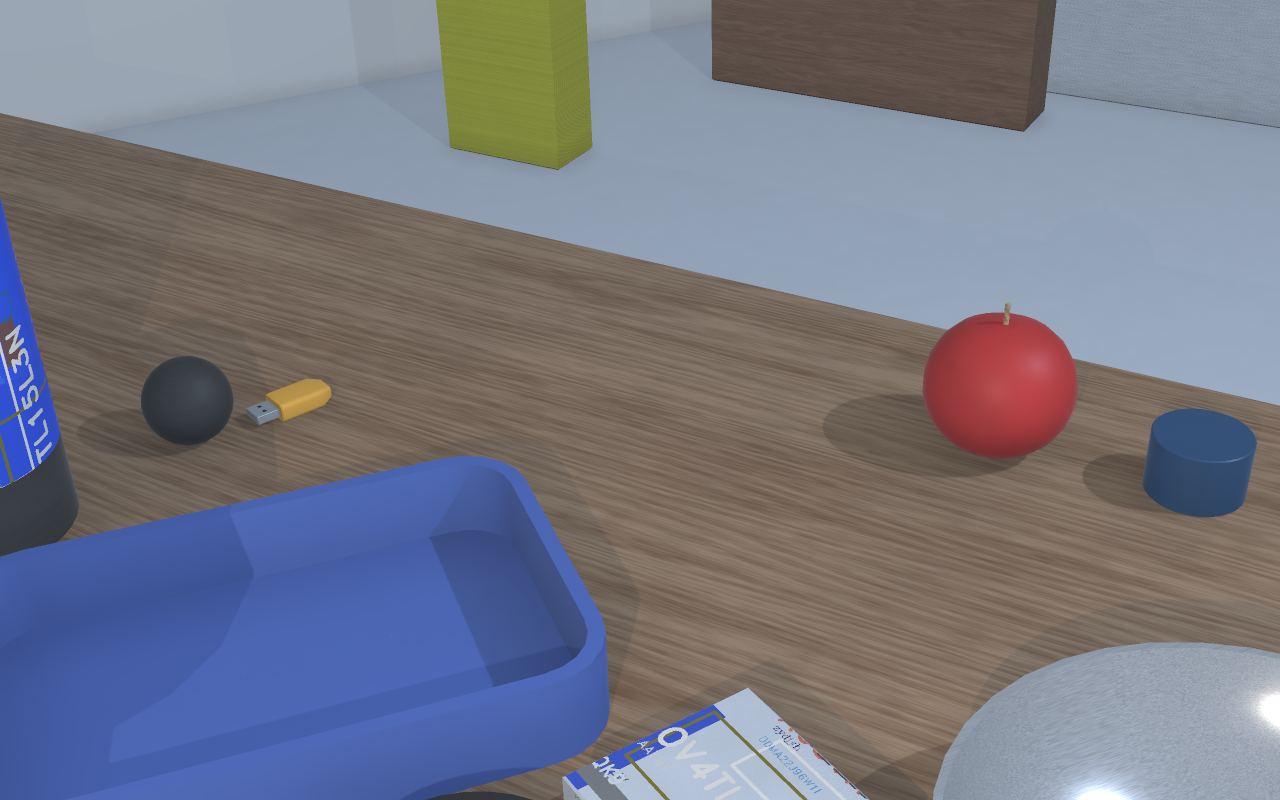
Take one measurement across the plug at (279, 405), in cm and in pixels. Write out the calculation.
Real size ≈ 4.1 cm
Endpoints: (250, 417), (328, 387)
Size in pixels = √((328 - 250)² + (417 - 387)²) = 84 px
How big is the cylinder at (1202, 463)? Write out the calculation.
Real size ≈ 4.3 cm
Endpoints: (1147, 452), (1250, 473)
Size in pixels = √((1250 - 1147)² + (473 - 452)²) = 105 px
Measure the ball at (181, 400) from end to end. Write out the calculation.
Real size ≈ 4.2 cm
Endpoints: (141, 400), (233, 400)
Size in pixels = 233 - 141 = 92 px
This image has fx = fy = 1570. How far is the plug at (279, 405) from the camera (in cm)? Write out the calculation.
Distance from the camera = focal length · real size / size in pixels = 1570 · 4.1 / 84 = 76.6 cm
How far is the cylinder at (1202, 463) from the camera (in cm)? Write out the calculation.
Distance from the camera = focal length · real size / size in pixels = 1570 · 4.3 / 105 = 64.3 cm
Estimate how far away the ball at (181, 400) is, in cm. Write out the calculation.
Distance from the camera = focal length · real size / size in pixels = 1570 · 4.2 / 92 = 71.7 cm
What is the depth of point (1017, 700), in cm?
52.3
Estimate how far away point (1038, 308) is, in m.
2.59
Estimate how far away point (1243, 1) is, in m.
3.15
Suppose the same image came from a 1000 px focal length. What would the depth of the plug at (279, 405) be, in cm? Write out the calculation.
Distance from the camera = focal length · real size / size in pixels = 1000 · 4.1 / 84 = 48.8 cm
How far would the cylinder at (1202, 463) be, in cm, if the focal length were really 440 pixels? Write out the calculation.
Distance from the camera = focal length · real size / size in pixels = 440 · 4.3 / 105 = 18.0 cm
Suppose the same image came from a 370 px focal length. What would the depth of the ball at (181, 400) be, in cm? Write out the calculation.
Distance from the camera = focal length · real size / size in pixels = 370 · 4.2 / 92 = 16.9 cm
